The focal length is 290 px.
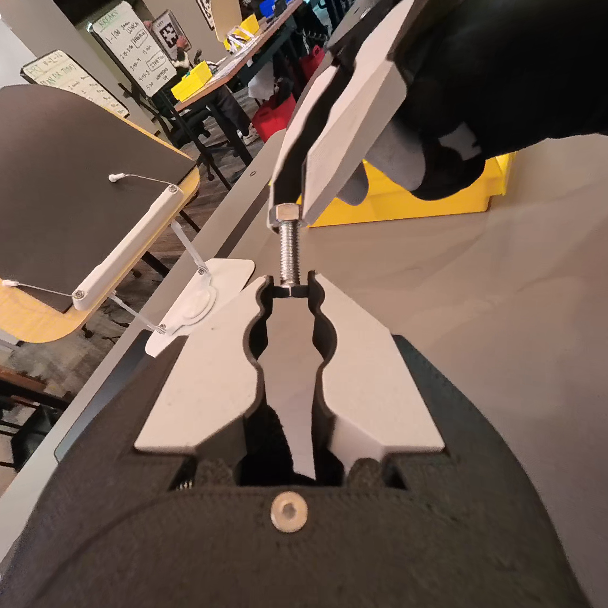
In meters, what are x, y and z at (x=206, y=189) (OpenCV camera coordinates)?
(-1.042, -1.207, 3.084)

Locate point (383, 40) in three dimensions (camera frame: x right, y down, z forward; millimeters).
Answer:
(32, -106, 122)

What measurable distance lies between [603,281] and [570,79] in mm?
191

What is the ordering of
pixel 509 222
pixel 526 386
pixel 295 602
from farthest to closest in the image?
pixel 509 222, pixel 526 386, pixel 295 602

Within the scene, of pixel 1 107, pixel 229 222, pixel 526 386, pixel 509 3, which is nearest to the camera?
pixel 509 3

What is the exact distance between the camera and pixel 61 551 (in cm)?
4.6

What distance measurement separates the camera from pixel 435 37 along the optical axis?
0.401ft

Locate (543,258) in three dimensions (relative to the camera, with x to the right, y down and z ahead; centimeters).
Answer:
(23.1, -4.4, 29.8)

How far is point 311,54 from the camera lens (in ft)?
9.644

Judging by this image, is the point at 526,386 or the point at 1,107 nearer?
the point at 526,386

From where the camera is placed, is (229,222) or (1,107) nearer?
(1,107)

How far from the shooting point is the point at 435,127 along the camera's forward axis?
0.144 metres

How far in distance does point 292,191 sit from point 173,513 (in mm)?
135

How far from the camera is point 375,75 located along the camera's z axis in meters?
0.113

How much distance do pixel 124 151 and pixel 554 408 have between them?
1.927 feet

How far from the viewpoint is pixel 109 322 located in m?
2.349

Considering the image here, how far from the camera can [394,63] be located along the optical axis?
111 millimetres

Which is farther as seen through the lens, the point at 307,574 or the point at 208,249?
the point at 208,249

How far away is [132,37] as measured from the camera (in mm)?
1403

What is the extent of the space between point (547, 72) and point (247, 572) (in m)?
0.218

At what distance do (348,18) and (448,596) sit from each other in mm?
244

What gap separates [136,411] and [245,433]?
0.027 metres

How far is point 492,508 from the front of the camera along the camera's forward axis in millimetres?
54
